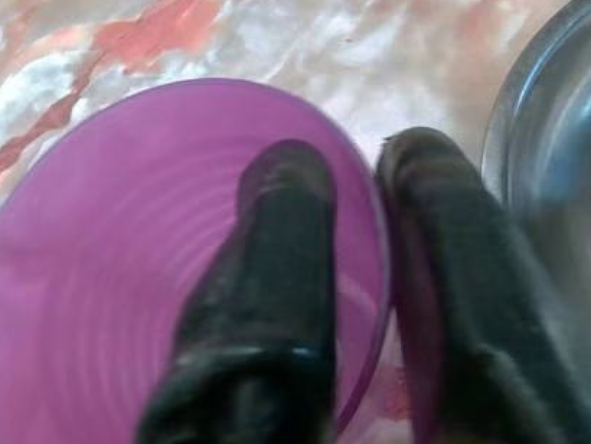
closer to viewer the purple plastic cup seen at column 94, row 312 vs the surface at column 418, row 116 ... purple plastic cup seen at column 94, row 312
